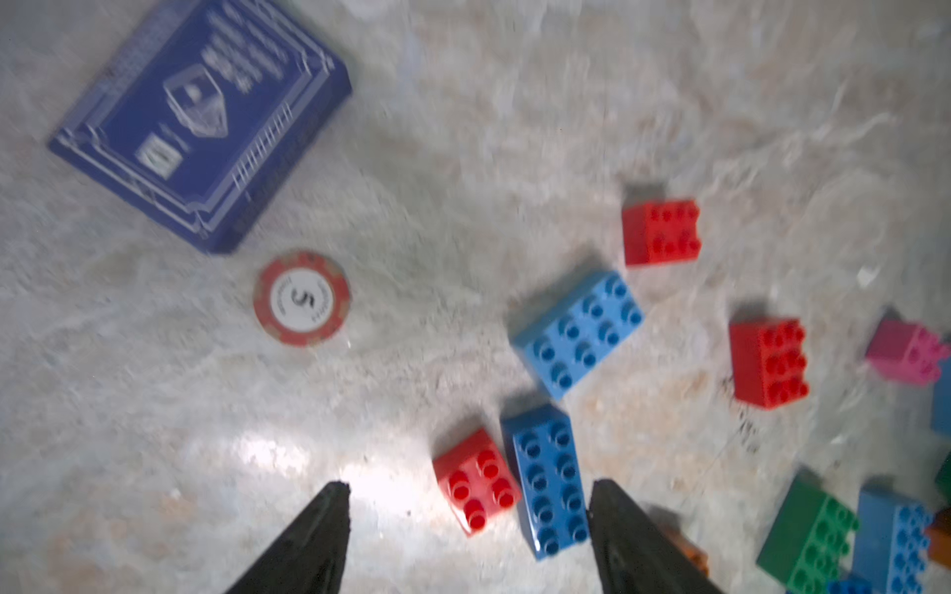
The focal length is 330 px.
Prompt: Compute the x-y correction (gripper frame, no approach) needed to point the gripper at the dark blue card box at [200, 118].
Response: 10.0cm left, then 9.0cm up

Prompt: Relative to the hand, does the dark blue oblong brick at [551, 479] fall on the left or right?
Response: right

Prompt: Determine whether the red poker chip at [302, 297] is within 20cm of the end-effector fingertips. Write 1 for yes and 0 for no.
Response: 1

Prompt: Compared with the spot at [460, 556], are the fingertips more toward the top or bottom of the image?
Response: top

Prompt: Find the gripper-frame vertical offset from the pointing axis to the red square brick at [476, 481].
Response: 5.3cm down

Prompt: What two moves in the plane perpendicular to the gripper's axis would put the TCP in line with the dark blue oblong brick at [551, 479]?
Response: 4.2cm right, then 6.3cm down

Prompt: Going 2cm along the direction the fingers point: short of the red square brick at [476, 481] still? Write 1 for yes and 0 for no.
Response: 1

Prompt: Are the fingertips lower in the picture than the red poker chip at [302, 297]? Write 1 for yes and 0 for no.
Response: 1

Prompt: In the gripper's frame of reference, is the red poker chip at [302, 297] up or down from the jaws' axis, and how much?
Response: 2.2cm up

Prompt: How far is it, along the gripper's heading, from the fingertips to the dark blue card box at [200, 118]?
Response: 7.8cm

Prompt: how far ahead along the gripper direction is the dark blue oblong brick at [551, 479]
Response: 5.1cm

